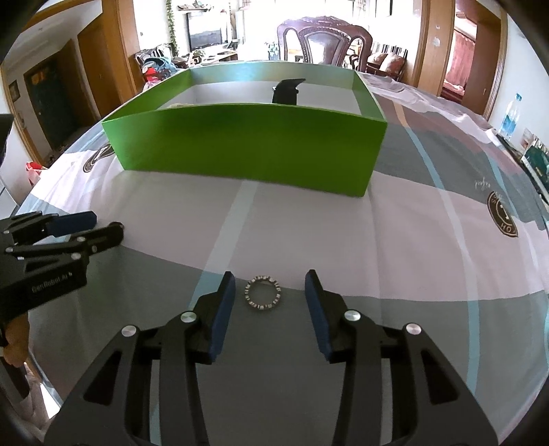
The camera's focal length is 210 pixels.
Could you estimate how far pixel <259, 55> is from the camera? A rough figure will do.
Answer: ~3630 mm
In the actual world, pixel <259, 55> is how far from pixel <127, 70>? A rough figure will do.
Answer: ~2970 mm
Which has the larger depth value, pixel <128, 110> or pixel <127, 70>?
Answer: pixel <127, 70>
